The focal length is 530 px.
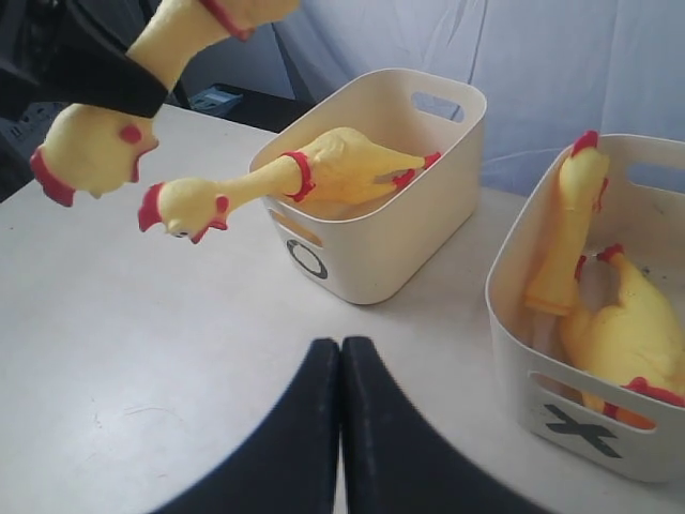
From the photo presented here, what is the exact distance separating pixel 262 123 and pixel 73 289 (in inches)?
26.66

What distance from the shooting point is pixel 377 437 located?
0.250ft

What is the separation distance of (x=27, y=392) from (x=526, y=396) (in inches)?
20.99

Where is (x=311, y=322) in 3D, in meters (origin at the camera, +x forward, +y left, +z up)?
(0.586, 0.032, -0.098)

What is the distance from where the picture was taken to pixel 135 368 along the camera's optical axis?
1.940 feet

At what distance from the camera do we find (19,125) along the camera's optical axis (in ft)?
5.124

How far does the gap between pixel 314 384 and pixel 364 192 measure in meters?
0.517

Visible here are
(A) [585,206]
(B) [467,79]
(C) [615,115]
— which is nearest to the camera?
(A) [585,206]

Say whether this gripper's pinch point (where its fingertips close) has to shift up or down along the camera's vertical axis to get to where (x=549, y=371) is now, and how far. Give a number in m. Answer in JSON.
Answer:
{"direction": "down", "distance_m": 0.059}

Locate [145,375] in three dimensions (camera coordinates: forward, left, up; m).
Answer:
(0.583, 0.215, -0.154)

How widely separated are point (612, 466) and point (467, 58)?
0.543 m

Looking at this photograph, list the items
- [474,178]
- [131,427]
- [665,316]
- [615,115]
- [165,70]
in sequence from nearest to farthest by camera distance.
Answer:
1. [165,70]
2. [665,316]
3. [131,427]
4. [474,178]
5. [615,115]

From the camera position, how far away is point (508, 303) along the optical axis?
1.466 feet

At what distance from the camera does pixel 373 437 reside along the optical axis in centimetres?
7.7

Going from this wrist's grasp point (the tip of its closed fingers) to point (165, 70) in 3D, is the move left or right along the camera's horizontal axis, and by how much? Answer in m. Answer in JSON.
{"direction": "left", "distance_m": 0.123}

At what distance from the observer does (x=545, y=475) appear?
1.410 feet

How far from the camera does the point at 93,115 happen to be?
361mm

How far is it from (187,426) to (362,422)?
0.498 m

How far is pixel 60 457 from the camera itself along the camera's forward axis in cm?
53.2

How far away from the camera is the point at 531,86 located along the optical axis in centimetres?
70.7

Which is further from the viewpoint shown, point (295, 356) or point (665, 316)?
point (295, 356)

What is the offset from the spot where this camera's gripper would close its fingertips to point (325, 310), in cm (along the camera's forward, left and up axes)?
(47.5, 1.6, -5.3)

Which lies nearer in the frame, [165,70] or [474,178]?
[165,70]

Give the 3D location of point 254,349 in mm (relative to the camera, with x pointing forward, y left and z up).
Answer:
(576, 94, -125)

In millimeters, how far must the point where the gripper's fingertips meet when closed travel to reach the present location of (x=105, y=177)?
319

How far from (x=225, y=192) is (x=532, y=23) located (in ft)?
1.444

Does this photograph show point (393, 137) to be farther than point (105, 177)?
Yes
